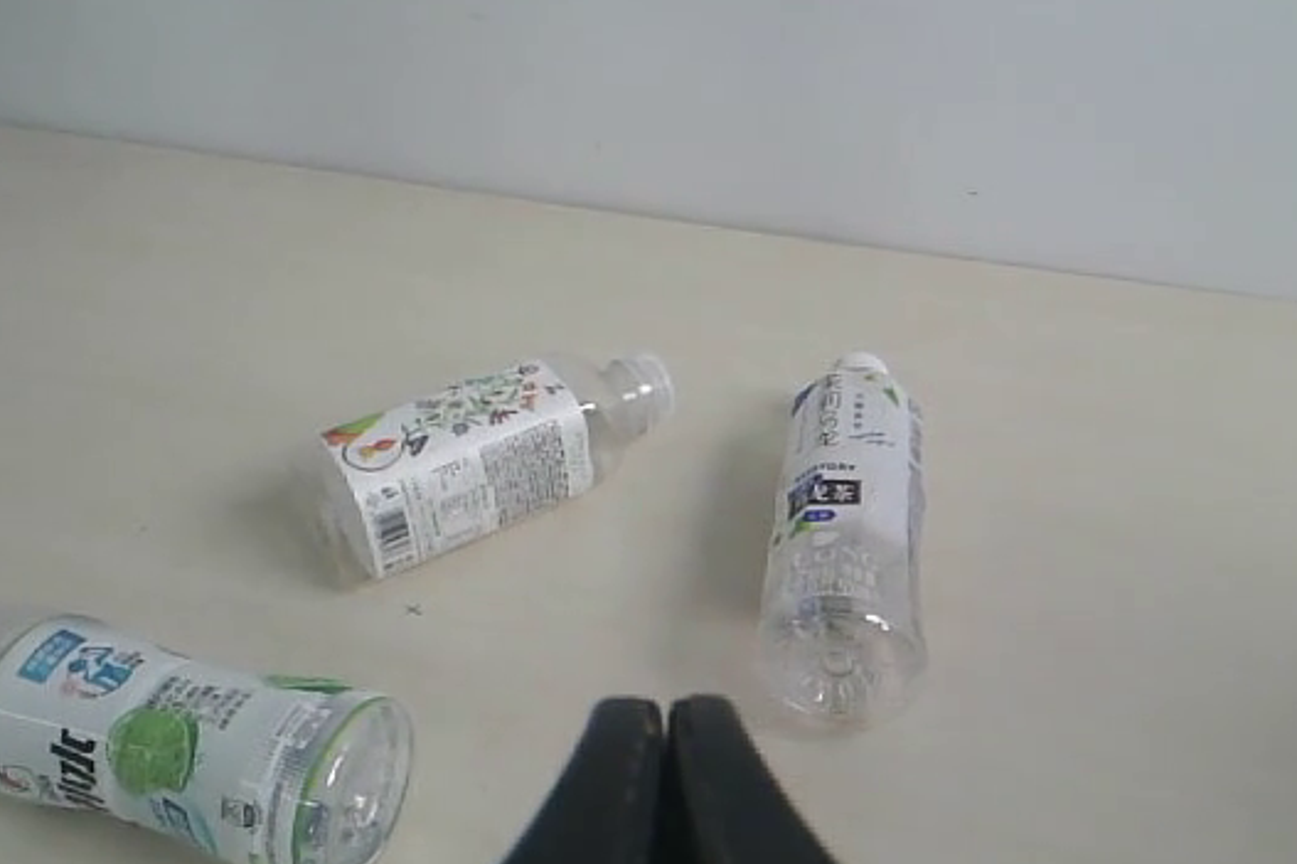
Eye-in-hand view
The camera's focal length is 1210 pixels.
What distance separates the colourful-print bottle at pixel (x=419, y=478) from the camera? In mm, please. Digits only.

535

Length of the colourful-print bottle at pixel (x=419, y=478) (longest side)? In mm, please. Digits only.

184

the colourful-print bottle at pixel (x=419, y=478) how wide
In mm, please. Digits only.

70

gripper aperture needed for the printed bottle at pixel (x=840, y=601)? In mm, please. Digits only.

58

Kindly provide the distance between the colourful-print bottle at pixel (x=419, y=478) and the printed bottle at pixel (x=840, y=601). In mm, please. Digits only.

197

